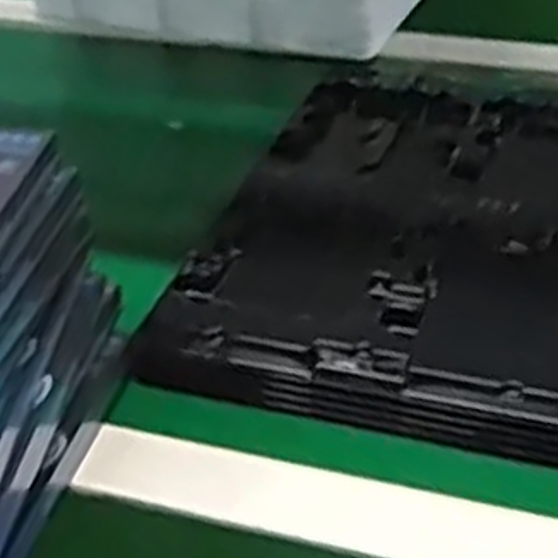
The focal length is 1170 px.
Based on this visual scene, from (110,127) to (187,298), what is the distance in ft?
1.287

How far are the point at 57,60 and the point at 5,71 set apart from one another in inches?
1.59

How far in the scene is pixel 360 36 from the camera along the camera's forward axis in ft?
2.716

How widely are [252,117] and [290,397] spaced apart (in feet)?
1.233

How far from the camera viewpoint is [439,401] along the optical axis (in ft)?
1.693

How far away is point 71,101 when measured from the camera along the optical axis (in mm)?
925

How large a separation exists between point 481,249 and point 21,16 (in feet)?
1.595

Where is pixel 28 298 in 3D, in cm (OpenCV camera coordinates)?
(-9.6, 0.8, 44.8)

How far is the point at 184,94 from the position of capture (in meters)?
0.890

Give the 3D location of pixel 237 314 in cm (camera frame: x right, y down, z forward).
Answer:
(-2.0, 1.7, 55.4)

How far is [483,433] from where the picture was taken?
1.692ft

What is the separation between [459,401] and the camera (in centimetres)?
51.3

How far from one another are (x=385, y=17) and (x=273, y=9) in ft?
0.264

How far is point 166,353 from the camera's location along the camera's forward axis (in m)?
0.557

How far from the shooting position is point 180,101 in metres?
0.892

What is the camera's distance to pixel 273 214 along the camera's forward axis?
63.2 cm

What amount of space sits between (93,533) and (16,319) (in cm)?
9.9

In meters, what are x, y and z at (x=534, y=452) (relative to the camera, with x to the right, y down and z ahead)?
(0.111, 0.076, 0.509)
